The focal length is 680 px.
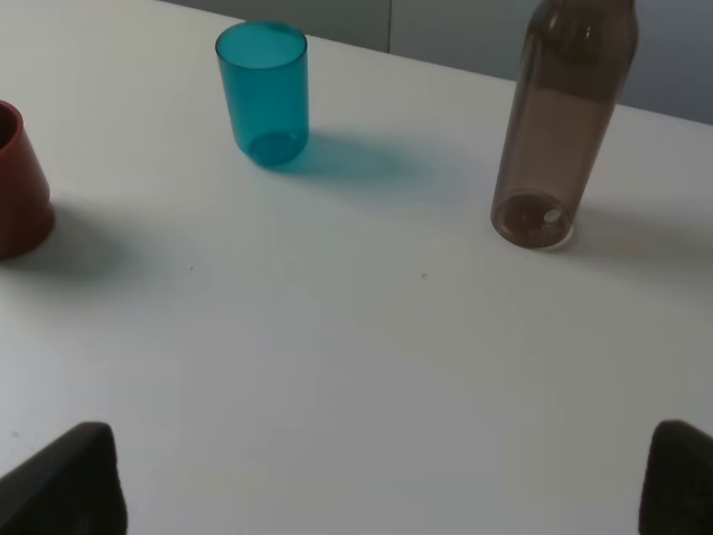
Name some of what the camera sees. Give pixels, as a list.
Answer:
- bottle (563, 123)

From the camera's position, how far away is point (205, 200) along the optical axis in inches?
19.75

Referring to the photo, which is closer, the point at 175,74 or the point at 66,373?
the point at 66,373

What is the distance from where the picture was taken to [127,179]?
516 millimetres

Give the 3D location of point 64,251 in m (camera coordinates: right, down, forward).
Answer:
(-0.197, -0.011, 0.464)

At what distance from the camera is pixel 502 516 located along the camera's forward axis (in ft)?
1.136

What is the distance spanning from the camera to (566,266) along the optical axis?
461mm

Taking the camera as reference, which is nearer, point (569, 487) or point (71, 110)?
point (569, 487)

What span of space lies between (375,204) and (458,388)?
0.163 m

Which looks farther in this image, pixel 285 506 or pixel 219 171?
pixel 219 171

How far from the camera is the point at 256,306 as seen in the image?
43.5cm

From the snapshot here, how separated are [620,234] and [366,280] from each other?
0.185 m

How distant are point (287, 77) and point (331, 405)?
9.08 inches

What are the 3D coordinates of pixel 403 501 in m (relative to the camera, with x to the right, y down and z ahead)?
(0.024, 0.120, 0.350)

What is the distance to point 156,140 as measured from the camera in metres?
0.546

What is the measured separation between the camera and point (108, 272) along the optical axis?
452 mm

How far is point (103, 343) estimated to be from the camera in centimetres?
41.4

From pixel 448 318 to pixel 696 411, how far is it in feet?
0.491
